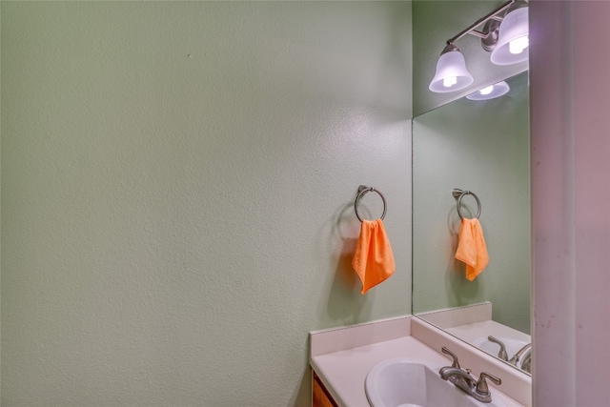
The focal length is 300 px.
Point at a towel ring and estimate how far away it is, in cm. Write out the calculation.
Position in the image: (362, 193)
Opposite edges: (358, 194), (385, 210)
Apparent size = √((385 − 358)² + (210 − 194)²) = 31 px
Physical size ≈ 14.4 cm
Distance from the camera = focal length × physical size / apparent size = 300 × 14.4 / 31 = 139.4 cm
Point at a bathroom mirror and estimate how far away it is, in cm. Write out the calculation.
Position in the image: (504, 218)
Opposite edges: (473, 101), (473, 344)
Apparent size = 344 − 101 = 243 px
Physical size ≈ 107.5 cm
Distance from the camera = focal length × physical size / apparent size = 300 × 107.5 / 243 = 132.7 cm
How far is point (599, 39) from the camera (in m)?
0.438
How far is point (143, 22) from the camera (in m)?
1.166
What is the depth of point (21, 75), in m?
1.044
